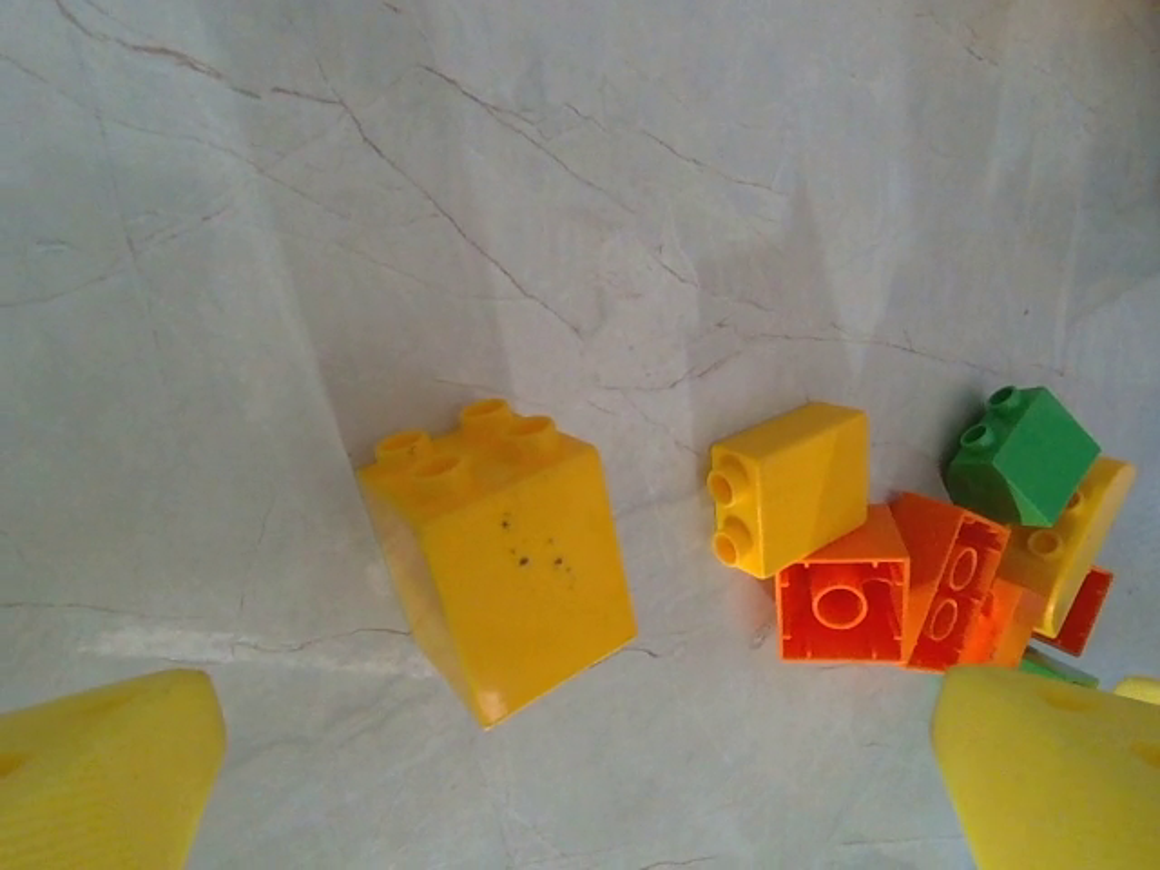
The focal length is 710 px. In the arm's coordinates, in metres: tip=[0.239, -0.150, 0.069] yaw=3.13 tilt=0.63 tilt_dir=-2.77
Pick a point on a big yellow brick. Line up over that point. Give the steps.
Big yellow brick: at (499, 555)
Going straight down, the gripper lands at: (495, 638)
Offset right in the image ≈ 0.001 m
Offset up in the image ≈ 0.013 m
Image right, in the arm's axes = (cos(yaw), sin(yaw)) = (cos(3.13), sin(3.13)) = (-1.000, 0.012)
Image up, in the arm's axes = (-sin(yaw), cos(yaw)) = (-0.012, -1.000)
Move = offset right × image right + offset up × image up = 0.001 × (-1.000, 0.012) + 0.013 × (-0.012, -1.000) = (-0.001, -0.013) m
Target = tip + move = (0.239, -0.150) + (-0.001, -0.013) = (0.238, -0.163) m
Distance to move = √((-0.001)² + (-0.013)²) = 0.013 m
Lined up already (within 0.02 m)? 0.013 < 0.02, so yes
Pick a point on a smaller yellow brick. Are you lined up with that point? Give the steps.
Smaller yellow brick: at (789, 483)
Going straight down, the gripper lands at: (495, 638)
Offset right in the image ≈ 0.085 m
Offset up in the image ≈ 0.007 m
Image right, in the arm's axes = (cos(yaw), sin(yaw)) = (cos(3.13), sin(3.13)) = (-1.000, 0.012)
Image up, in the arm's axes = (-sin(yaw), cos(yaw)) = (-0.012, -1.000)
Move = offset right × image right + offset up × image up = 0.085 × (-1.000, 0.012) + 0.007 × (-0.012, -1.000) = (-0.085, -0.006) m
Target = tip + move = (0.239, -0.150) + (-0.085, -0.006) = (0.154, -0.156) m
Distance to move = √((-0.085)² + (-0.006)²) = 0.085 m
Lined up (within 0.02 m)? 0.085 ≥ 0.02, so no
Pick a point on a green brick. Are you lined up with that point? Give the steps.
Green brick: at (1021, 450)
Going straight down, the gripper lands at: (495, 638)
Offset right in the image ≈ 0.177 m
Offset up in the image ≈ 0.003 m
Image right, in the arm's axes = (cos(yaw), sin(yaw)) = (cos(3.13), sin(3.13)) = (-1.000, 0.012)
Image up, in the arm's axes = (-sin(yaw), cos(yaw)) = (-0.012, -1.000)
Move = offset right × image right + offset up × image up = 0.177 × (-1.000, 0.012) + 0.003 × (-0.012, -1.000) = (-0.177, -0.001) m
Target = tip + move = (0.239, -0.150) + (-0.177, -0.001) = (0.062, -0.151) m
Distance to move = √((-0.177)² + (-0.001)²) = 0.177 m
Lined up (within 0.02 m)? 0.177 ≥ 0.02, so no
